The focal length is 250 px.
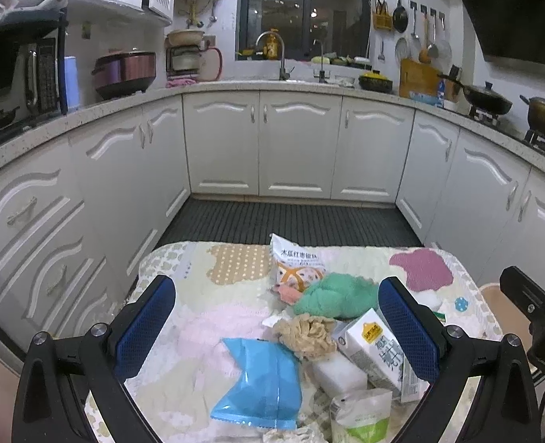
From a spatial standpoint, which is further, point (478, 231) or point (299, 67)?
point (299, 67)

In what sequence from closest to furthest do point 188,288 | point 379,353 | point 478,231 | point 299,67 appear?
point 379,353 → point 188,288 → point 478,231 → point 299,67

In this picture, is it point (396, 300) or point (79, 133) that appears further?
point (79, 133)

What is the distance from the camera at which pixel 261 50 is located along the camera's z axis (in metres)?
1.50

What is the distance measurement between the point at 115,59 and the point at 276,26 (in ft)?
4.22

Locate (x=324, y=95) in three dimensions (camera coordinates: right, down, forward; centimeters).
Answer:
(28.0, -67.3, 117.1)

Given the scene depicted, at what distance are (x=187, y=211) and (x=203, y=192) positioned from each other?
0.17 meters

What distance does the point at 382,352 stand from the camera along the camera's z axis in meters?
0.20

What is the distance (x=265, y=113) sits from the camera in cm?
124.6

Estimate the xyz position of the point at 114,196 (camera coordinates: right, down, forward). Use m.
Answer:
(-0.565, -0.084, 0.741)

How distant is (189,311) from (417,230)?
128.5cm

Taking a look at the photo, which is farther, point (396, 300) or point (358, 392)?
point (358, 392)

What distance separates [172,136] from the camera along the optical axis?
117.0 cm

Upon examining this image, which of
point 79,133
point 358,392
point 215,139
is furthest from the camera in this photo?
point 215,139

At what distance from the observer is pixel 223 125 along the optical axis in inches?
50.86

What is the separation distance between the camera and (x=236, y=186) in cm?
150.3

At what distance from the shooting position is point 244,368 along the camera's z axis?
0.667ft

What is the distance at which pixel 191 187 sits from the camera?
4.981 feet

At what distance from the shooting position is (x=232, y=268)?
0.39 metres

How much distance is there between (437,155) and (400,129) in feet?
1.10

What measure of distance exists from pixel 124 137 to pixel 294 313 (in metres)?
0.85

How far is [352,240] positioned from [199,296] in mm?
1063

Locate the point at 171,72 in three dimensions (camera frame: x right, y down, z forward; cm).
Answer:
(-72.9, -105.3, 140.1)
